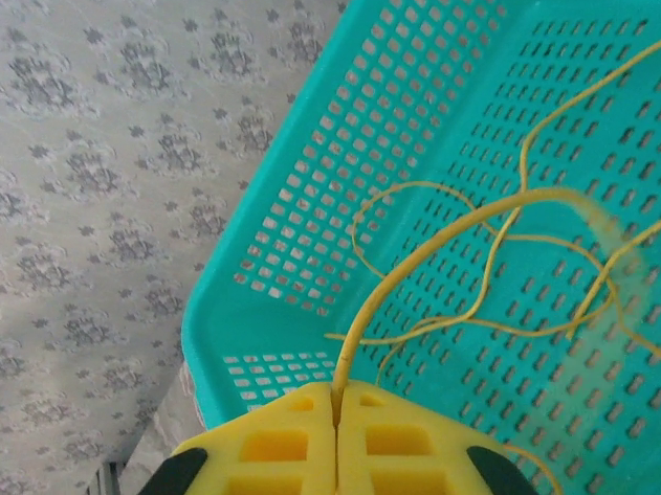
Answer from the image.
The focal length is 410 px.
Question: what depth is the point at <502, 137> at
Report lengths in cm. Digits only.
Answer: 26.1

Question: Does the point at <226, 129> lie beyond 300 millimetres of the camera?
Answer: yes

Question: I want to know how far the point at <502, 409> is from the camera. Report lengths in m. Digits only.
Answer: 0.209

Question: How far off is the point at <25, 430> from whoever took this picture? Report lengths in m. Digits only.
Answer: 0.478

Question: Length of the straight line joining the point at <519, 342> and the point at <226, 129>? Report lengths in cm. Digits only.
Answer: 36.9

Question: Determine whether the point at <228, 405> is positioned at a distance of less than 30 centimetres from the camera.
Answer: yes

